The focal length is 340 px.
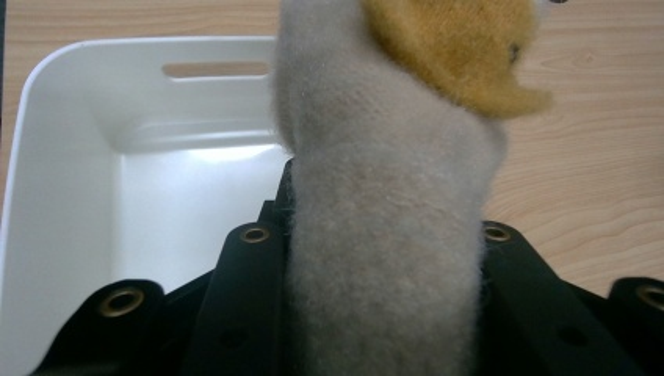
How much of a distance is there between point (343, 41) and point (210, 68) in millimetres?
237

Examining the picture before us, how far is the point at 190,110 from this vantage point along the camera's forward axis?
27.2cm

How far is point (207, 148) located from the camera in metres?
0.28

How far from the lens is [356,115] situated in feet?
0.24

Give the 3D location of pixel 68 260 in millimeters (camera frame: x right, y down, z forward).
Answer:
(-165, 45, 210)

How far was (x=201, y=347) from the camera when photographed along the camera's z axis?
5.1cm

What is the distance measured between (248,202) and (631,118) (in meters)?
0.42

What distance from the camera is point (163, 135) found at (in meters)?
0.28

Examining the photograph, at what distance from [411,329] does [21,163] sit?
0.716 feet

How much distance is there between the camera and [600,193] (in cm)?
33.9

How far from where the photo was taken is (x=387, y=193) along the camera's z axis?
0.07 metres

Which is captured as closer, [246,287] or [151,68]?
[246,287]

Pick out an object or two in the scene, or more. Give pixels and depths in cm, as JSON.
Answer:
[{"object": "plush toy", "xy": [382, 218], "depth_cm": 6.6}, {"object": "white bin", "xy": [71, 157], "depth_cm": 21.8}]

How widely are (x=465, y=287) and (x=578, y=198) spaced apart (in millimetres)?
346

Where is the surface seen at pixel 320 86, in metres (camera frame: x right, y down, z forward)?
(-0.003, -0.023, 0.077)

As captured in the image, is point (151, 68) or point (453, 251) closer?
point (453, 251)

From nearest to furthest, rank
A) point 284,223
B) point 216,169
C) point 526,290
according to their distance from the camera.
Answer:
point 526,290
point 284,223
point 216,169

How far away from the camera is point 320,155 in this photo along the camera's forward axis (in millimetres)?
75
